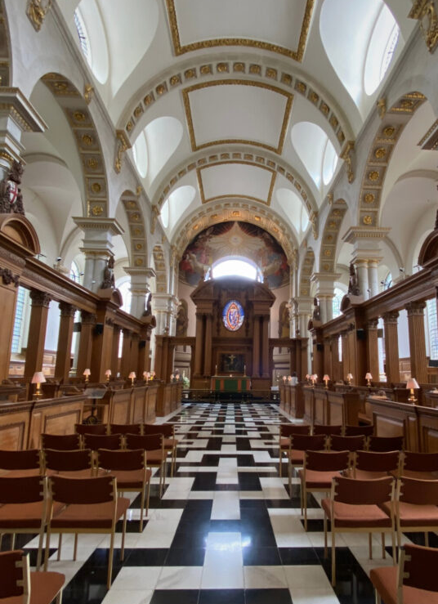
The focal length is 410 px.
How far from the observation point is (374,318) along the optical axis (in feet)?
40.2

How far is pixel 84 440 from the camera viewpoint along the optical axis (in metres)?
5.04

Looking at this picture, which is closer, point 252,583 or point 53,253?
point 252,583

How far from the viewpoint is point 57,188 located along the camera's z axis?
58.5ft

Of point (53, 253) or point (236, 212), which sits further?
point (236, 212)

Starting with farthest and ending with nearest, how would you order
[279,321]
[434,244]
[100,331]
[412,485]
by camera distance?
[279,321], [100,331], [434,244], [412,485]

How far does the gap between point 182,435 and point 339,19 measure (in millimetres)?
12061

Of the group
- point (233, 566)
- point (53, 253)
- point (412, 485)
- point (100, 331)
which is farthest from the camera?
point (53, 253)

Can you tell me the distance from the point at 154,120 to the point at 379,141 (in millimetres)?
9371

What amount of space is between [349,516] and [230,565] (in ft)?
3.36

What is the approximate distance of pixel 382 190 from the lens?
1234 cm

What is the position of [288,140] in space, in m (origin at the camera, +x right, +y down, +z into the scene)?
(3.09, -7.05, 17.79)

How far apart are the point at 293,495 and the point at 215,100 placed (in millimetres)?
16160

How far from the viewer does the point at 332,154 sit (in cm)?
1626

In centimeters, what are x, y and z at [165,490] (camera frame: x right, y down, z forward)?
(-67, 243, 525)

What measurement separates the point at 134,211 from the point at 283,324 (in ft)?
49.6

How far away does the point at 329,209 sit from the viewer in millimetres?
16047

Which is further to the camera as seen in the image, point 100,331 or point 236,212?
point 236,212

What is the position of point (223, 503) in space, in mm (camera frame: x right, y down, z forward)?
(62, 2351, 4715)

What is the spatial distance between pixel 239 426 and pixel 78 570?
9212 mm

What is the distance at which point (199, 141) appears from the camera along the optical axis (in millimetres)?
19278

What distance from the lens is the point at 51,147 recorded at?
14.7 meters

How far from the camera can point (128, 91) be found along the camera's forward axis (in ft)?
42.4
